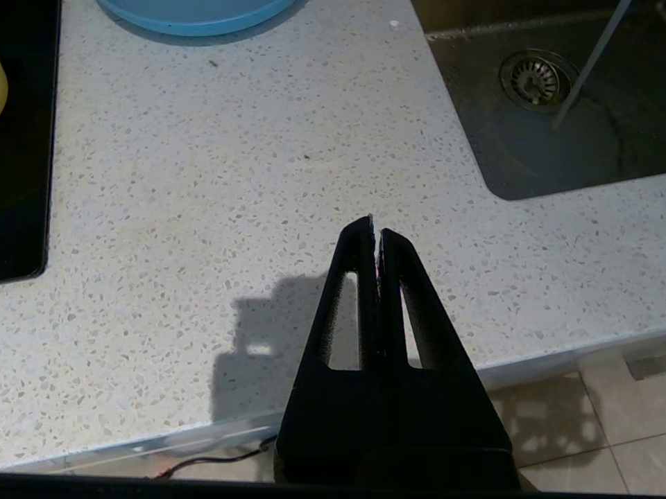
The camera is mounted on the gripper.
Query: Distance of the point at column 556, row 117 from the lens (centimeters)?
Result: approx. 64 centimeters
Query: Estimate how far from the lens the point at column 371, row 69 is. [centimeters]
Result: approx. 35 centimeters
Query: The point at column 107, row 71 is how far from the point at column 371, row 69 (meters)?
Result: approx. 0.20 meters
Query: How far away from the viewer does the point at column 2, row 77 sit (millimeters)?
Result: approx. 313 millimeters
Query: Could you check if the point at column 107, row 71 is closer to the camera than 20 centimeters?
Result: no
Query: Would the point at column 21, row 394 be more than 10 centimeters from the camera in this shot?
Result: yes
